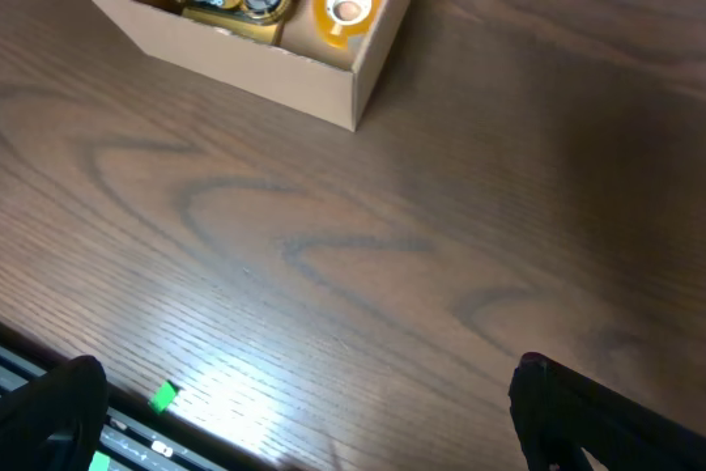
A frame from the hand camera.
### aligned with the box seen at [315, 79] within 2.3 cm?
No.

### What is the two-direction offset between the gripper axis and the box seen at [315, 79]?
Right by 0.7 cm; up by 5.0 cm.

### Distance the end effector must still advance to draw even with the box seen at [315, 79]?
Approx. 19.6 cm.

